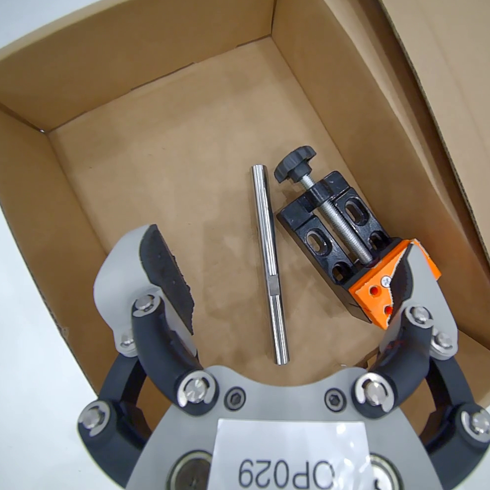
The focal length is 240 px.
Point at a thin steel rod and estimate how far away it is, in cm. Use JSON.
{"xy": [269, 258], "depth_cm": 17.8}
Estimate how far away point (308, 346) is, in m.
0.19
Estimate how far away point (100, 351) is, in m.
0.12
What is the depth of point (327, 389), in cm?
6.0
